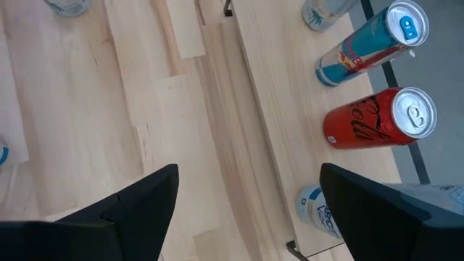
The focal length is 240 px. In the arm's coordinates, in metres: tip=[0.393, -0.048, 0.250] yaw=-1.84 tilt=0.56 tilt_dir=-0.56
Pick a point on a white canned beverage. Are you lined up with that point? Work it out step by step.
White canned beverage: pixel (313, 209)
Spot straight below the gripper: (206, 173)
Gap right in the image ~ 0.125 m
Gap up in the image ~ -0.044 m
Image right, in the arm's axes = (cos(yaw), sin(yaw)) = (cos(-1.84), sin(-1.84)) = (-0.266, -0.964)
Image up, in the arm's axes = (-sin(yaw), cos(yaw)) = (0.964, -0.266)
Move = gap right * image right + gap up * image up = 0.125 * (-0.266, -0.964) + (-0.044) * (0.964, -0.266) = (-0.076, -0.109) m
Target = tip + move = (0.393, -0.048) + (-0.076, -0.109) = (0.317, -0.157) m
Distance to move = sqrt((-0.076)**2 + (-0.109)**2) = 0.133 m
Lined up (within 0.02 m)? 0.133 >= 0.02, so no
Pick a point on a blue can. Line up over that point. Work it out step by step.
Blue can: pixel (394, 32)
Spot straight below the gripper: (206, 173)
Gap right in the image ~ 0.175 m
Gap up in the image ~ 0.143 m
Image right, in the arm's axes = (cos(yaw), sin(yaw)) = (cos(-1.84), sin(-1.84)) = (-0.266, -0.964)
Image up, in the arm's axes = (-sin(yaw), cos(yaw)) = (0.964, -0.266)
Move = gap right * image right + gap up * image up = 0.175 * (-0.266, -0.964) + 0.143 * (0.964, -0.266) = (0.091, -0.207) m
Target = tip + move = (0.393, -0.048) + (0.091, -0.207) = (0.484, -0.255) m
Distance to move = sqrt(0.091**2 + (-0.207)**2) = 0.226 m
Lined up before moving (within 0.02 m)? 0.226 >= 0.02, so no
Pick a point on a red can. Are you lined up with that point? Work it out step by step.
Red can: pixel (388, 119)
Spot straight below the gripper: (206, 173)
Gap right in the image ~ 0.174 m
Gap up in the image ~ 0.055 m
Image right, in the arm's axes = (cos(yaw), sin(yaw)) = (cos(-1.84), sin(-1.84)) = (-0.266, -0.964)
Image up, in the arm's axes = (-sin(yaw), cos(yaw)) = (0.964, -0.266)
Move = gap right * image right + gap up * image up = 0.174 * (-0.266, -0.964) + 0.055 * (0.964, -0.266) = (0.007, -0.182) m
Target = tip + move = (0.393, -0.048) + (0.007, -0.182) = (0.400, -0.230) m
Distance to move = sqrt(0.007**2 + (-0.182)**2) = 0.182 m
Lined up (within 0.02 m)? 0.182 >= 0.02, so no
